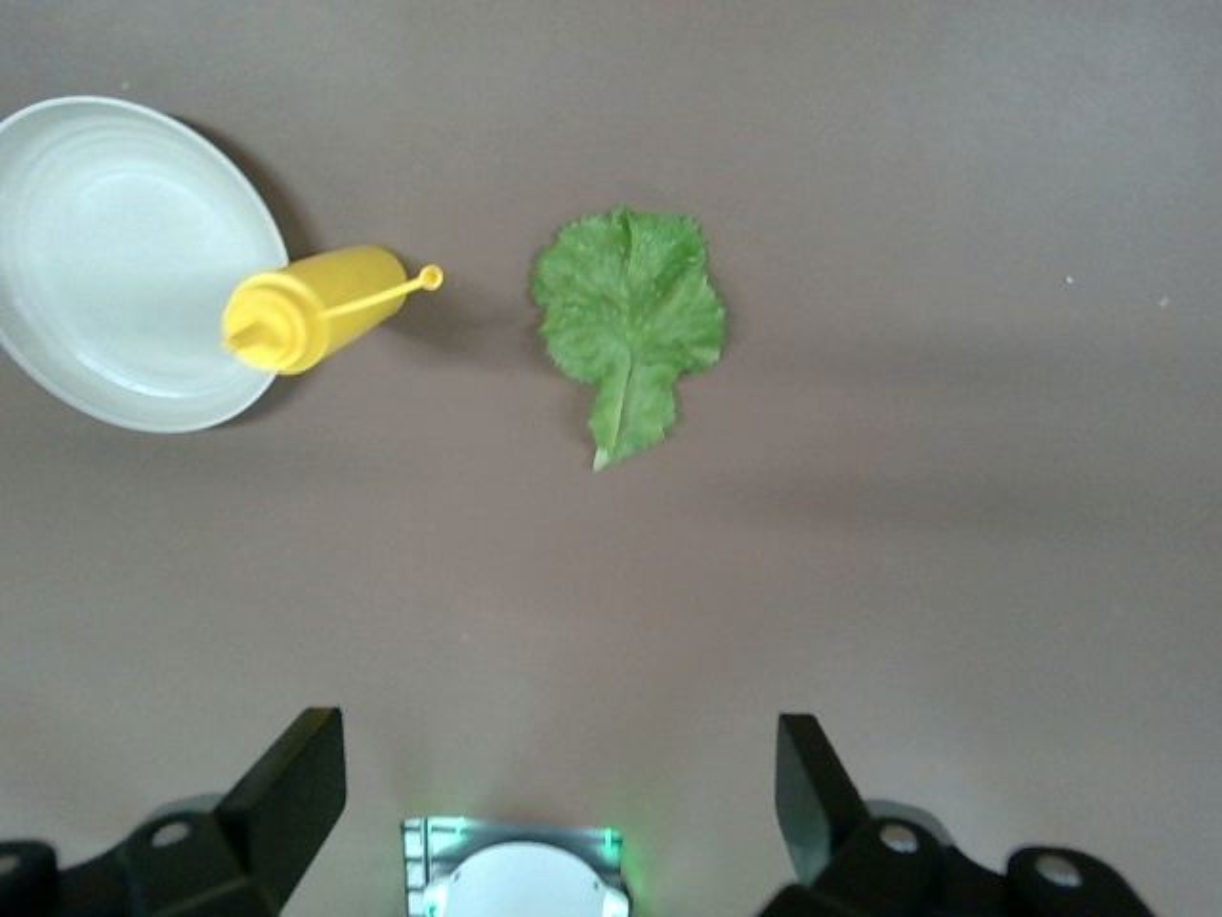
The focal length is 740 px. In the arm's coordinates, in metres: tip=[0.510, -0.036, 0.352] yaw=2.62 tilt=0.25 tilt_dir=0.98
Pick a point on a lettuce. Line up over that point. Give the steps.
Lettuce: pixel (631, 316)
Where the gripper would land: (601, 371)
Gap right in the picture: about 0.019 m
Gap up in the picture: about 0.035 m
Picture right, in the arm's axes = (cos(yaw), sin(yaw)) = (cos(2.62), sin(2.62)) = (-0.867, 0.498)
Picture up, in the arm's axes = (-sin(yaw), cos(yaw)) = (-0.498, -0.867)
Move = gap right * picture right + gap up * picture up = 0.019 * (-0.867, 0.498) + 0.035 * (-0.498, -0.867) = (-0.034, -0.021) m
Target = tip + move = (0.510, -0.036) + (-0.034, -0.021) = (0.476, -0.057) m
Distance to move = sqrt((-0.034)^2 + (-0.021)^2) = 0.040 m
Lined up already (within 0.02 m)? 0.040 >= 0.02, so no
